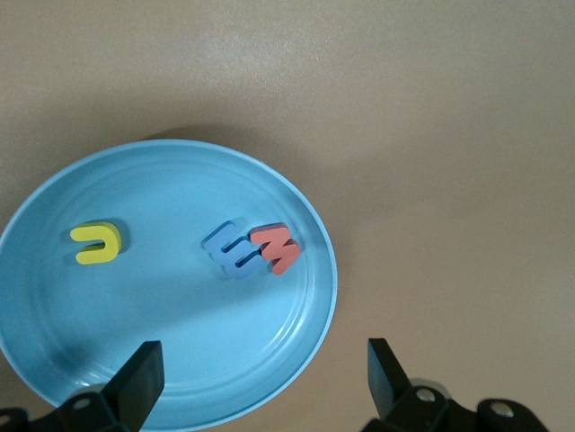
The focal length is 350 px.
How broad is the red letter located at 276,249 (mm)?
23 mm
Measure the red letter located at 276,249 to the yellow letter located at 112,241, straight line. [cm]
9.8 cm
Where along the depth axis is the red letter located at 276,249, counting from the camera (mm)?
226 mm
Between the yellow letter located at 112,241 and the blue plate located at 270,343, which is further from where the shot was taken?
the blue plate
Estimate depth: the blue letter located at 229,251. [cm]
22.2 cm
